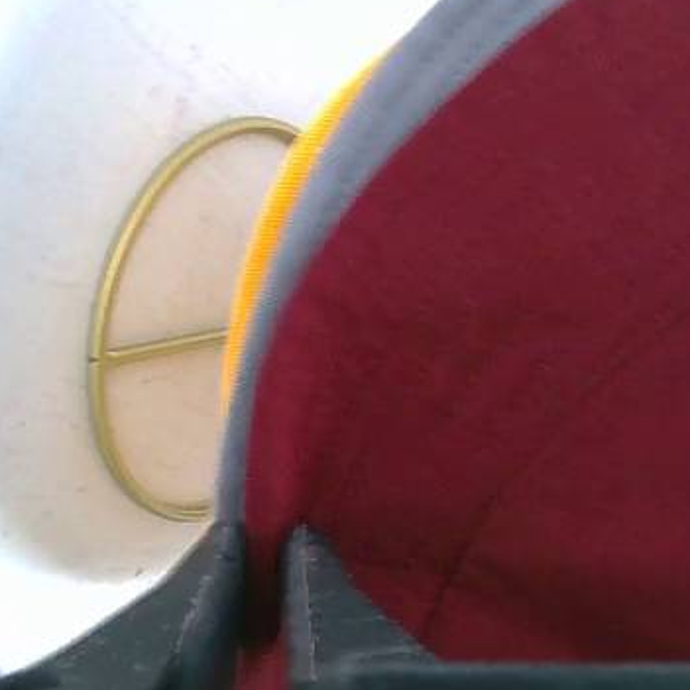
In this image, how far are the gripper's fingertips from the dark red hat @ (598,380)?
7.4cm away.
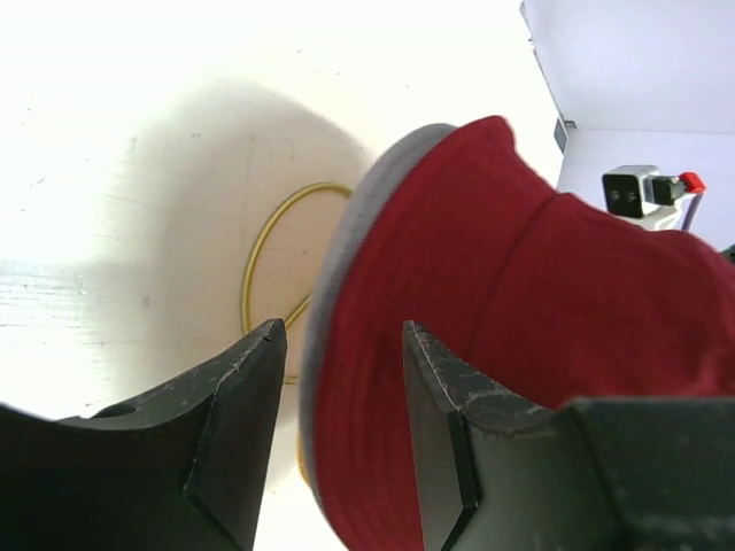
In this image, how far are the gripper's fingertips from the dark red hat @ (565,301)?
7.8cm away.
